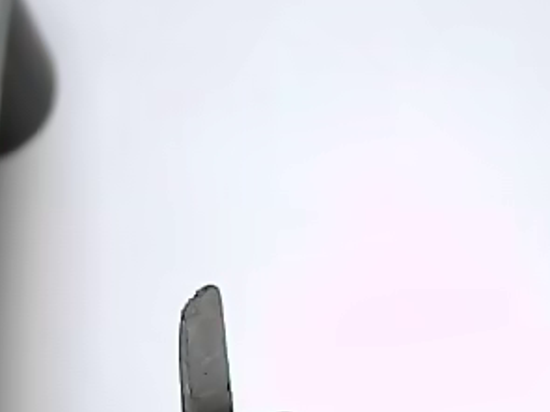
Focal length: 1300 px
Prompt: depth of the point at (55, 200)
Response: 12 in

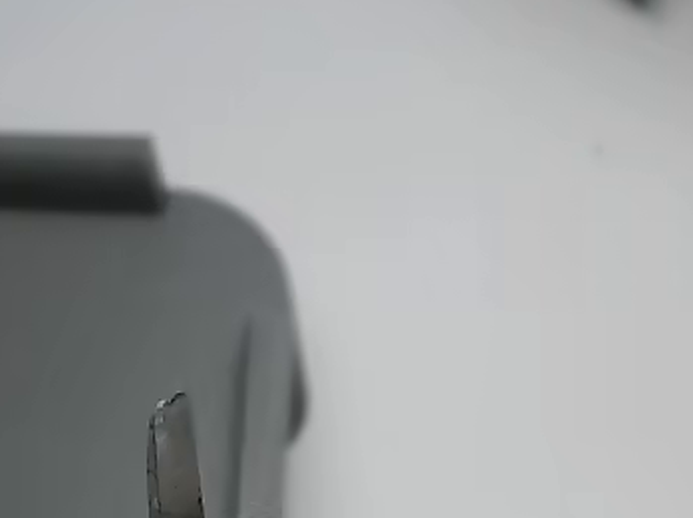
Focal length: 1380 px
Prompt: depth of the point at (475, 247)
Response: 15 in

